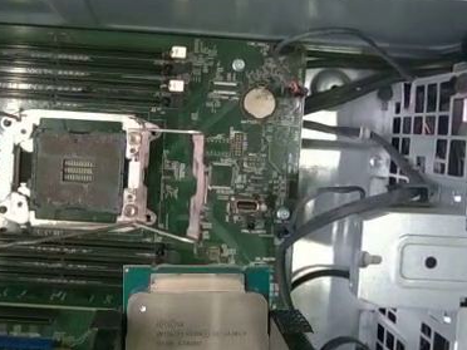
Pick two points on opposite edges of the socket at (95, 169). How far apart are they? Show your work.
Real span ~ 8.7 cm
Endpoints: (11, 166), (145, 171)
Span in pixels = sqrt((145 - 11)**2 + (171 - 166)**2) = 134 px
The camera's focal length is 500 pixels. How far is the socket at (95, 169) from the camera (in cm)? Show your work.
Depth = focal length * real span / span in pixels = 500 * 8.7 / 134 = 32.5 cm
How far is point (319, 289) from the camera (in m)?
0.34
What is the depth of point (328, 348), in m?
0.32
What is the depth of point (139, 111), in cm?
32.3
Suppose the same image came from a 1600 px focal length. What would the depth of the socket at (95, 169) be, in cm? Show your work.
Depth = focal length * real span / span in pixels = 1600 * 8.7 / 134 = 103.9 cm
